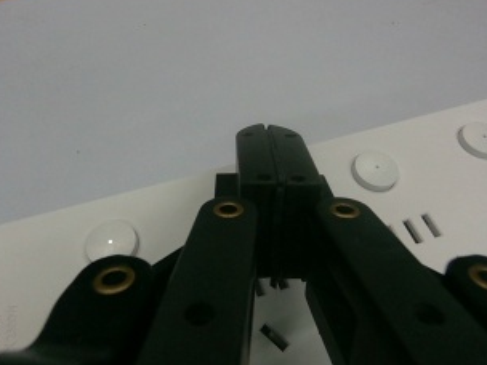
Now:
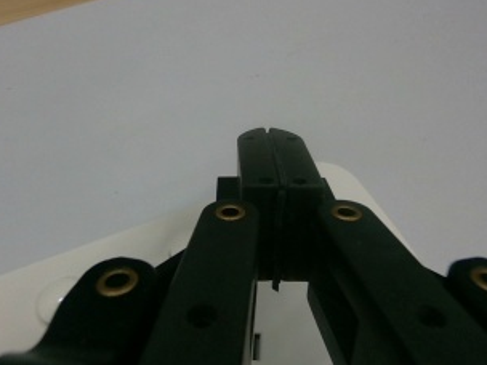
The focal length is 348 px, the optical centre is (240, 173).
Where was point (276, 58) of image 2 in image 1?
[409, 8]
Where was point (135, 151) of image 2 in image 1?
[273, 88]
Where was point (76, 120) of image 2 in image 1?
[211, 57]
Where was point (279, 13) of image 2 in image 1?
out of view
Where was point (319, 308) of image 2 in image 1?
on the gripper
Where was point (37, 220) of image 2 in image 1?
[185, 144]
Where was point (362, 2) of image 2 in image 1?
out of view
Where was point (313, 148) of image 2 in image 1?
[460, 98]
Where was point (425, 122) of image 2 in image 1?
out of view
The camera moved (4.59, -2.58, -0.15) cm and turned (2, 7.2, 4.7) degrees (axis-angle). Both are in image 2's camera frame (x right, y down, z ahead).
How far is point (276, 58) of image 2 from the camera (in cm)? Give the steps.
Match in image 1: (409, 8)
Lens distortion: small
Corrected for the turn = (409, 8) rotated by (-2, -7.2, -4.7) degrees = (343, 19)
Parallax in x = 343 − 276 = 67 px
Pixels from centre = 343 − 240 = 103 px
Depth = (focal length × move right − pixels from centre × move ahead) ÷ parallax = (348 × 4.59 − 103 × (-0.15)) ÷ 67 = (1597.32 − (-15.45)) ÷ 67 = 1612.77 ÷ 67 = 24.1 cm
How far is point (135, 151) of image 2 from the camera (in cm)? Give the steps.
Match in image 1: (273, 88)
Lens distortion: small
Corrected for the turn = (273, 88) rotated by (-2, -7.2, -4.7) degrees = (223, 100)
Parallax in x = 223 − 135 = 88 px
Pixels from centre = 223 − 240 = -17 px
Depth = (focal length × move right − pixels from centre × move ahead) ÷ parallax = (348 × 4.59 − (-17) × (-0.15)) ÷ 88 = (1597.32 − 2.55) ÷ 88 = 1594.77 ÷ 88 = 18.1 cm
